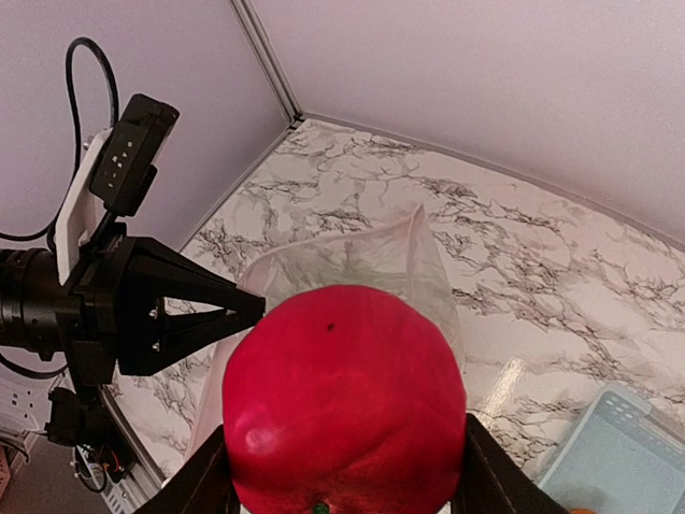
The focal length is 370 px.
If I'm looking through this camera, how far away is the point at 388,161?
Options: 45.6 inches | 25.8 inches
25.8 inches

Is it the point at 329,150 or the point at 168,476 that's farther from the camera?
Options: the point at 168,476 | the point at 329,150
the point at 329,150

how far away is the point at 83,237 from the camera in this shot
Options: 12.2 inches | 24.0 inches | 6.2 inches
6.2 inches

